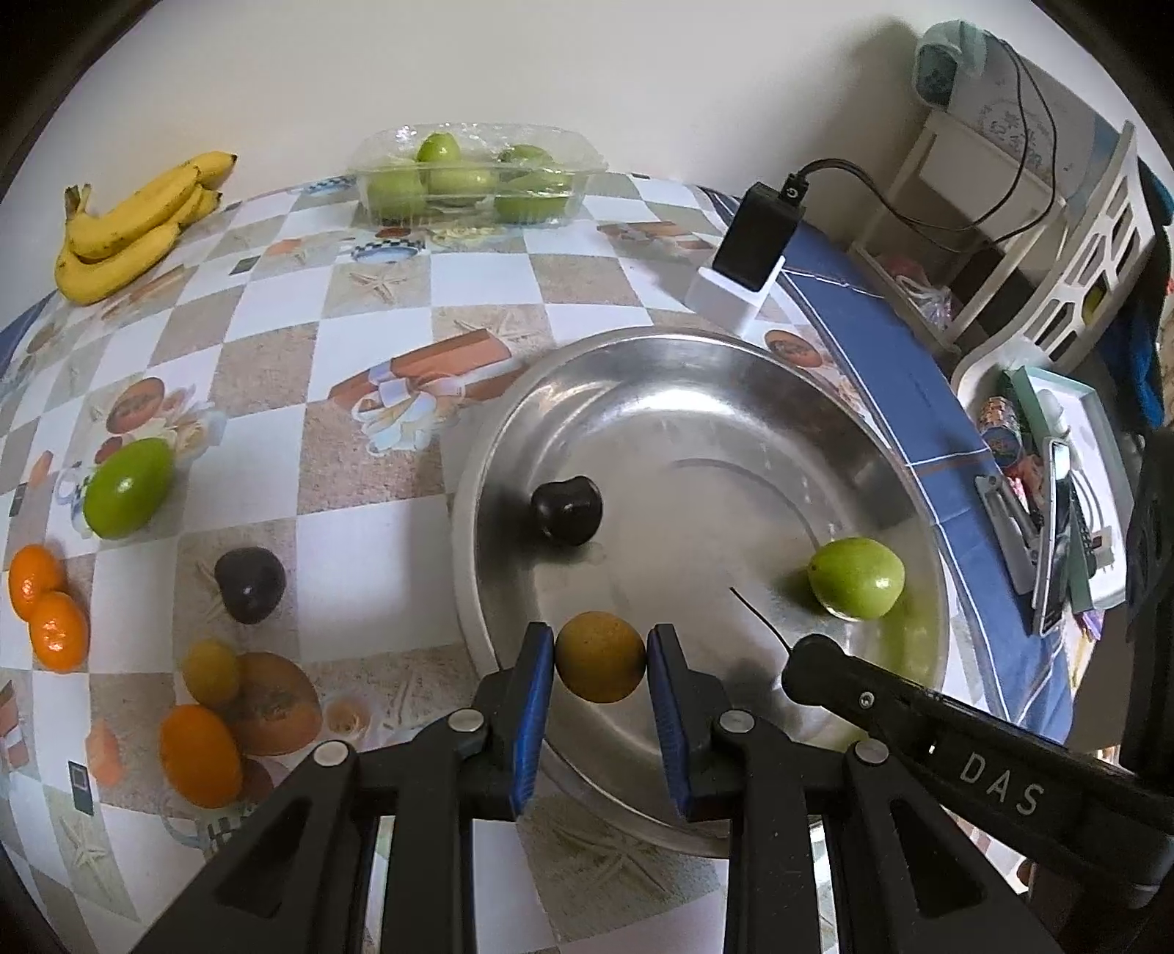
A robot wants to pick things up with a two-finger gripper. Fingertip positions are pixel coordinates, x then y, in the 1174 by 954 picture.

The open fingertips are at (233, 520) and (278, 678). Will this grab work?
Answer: Yes

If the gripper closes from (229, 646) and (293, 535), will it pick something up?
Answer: Yes

